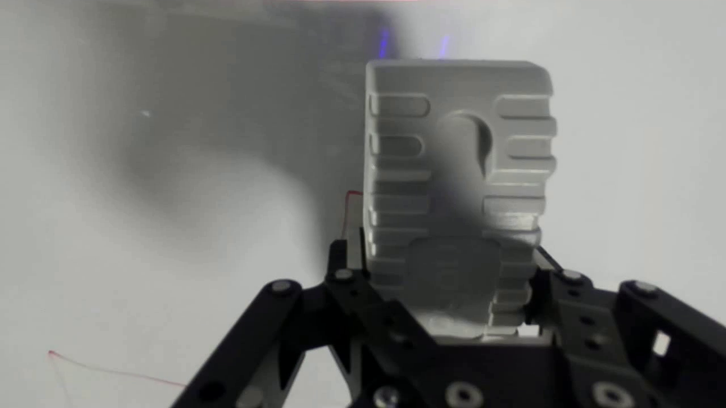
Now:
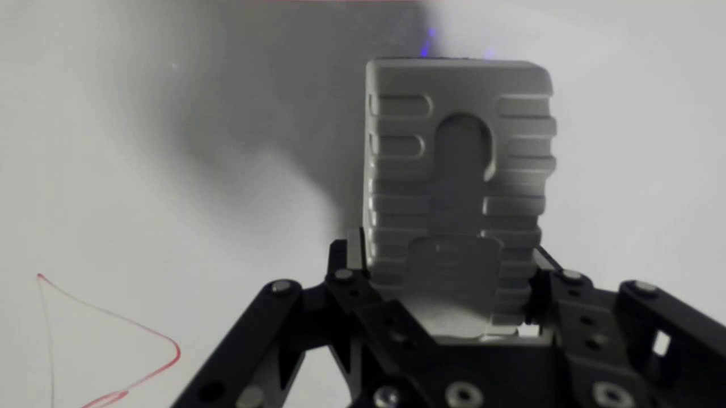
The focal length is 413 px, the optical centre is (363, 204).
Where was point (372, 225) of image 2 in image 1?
moved
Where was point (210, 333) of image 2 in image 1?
hidden
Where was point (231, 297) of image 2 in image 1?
hidden
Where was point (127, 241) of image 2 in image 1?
[129, 302]
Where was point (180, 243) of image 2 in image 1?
[179, 293]
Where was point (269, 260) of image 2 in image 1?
hidden
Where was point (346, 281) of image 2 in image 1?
on the gripper
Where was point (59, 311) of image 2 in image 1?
[78, 382]
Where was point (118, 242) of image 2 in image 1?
[121, 305]
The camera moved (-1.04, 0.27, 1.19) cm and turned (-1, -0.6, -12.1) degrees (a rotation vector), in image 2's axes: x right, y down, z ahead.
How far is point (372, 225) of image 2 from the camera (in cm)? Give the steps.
Match in image 1: it moved, so can't triangulate
Depth by eye: about 12.9 cm
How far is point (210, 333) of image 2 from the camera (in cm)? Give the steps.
Match in image 1: hidden, so can't triangulate
Depth by eye: about 23.0 cm
